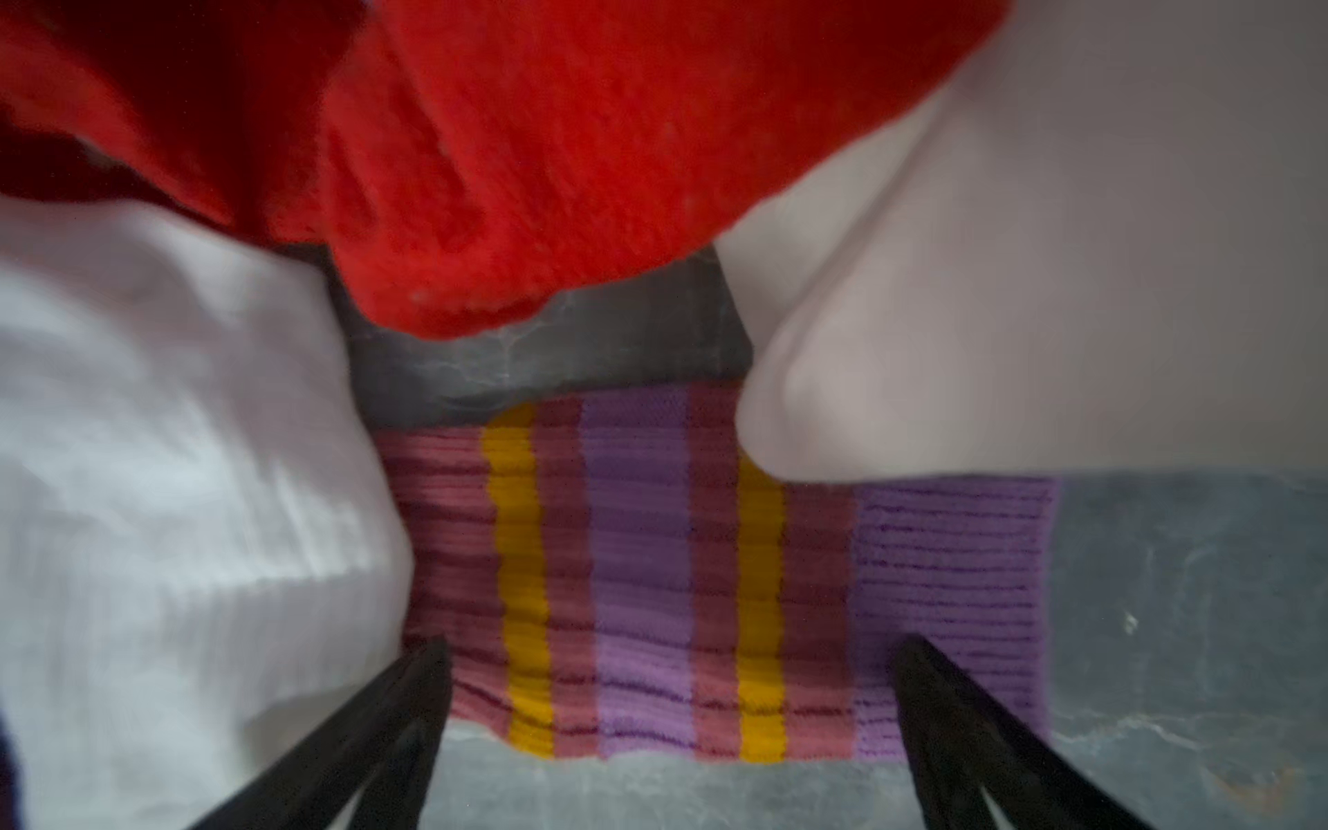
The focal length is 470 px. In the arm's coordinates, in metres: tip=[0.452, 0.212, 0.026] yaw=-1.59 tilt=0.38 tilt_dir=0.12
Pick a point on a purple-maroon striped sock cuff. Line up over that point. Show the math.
Purple-maroon striped sock cuff: at (719, 574)
Spot straight below the gripper: (670, 655)
Offset right in the picture ≈ 0.011 m
Offset up in the picture ≈ 0.017 m
Picture right, in the arm's axes = (cos(yaw), sin(yaw)) = (cos(-1.59), sin(-1.59)) = (-0.019, -1.000)
Picture up, in the arm's axes = (-sin(yaw), cos(yaw)) = (1.000, -0.019)
Move = offset right × picture right + offset up × picture up = 0.011 × (-0.019, -1.000) + 0.017 × (1.000, -0.019) = (0.017, -0.011) m
Target = tip + move = (0.452, 0.212) + (0.017, -0.011) = (0.469, 0.201) m
Distance to move = √(0.017² + (-0.011)²) = 0.02025 m
Lined up before moving (within 0.02 m)? 0.02025 ≥ 0.02, so no
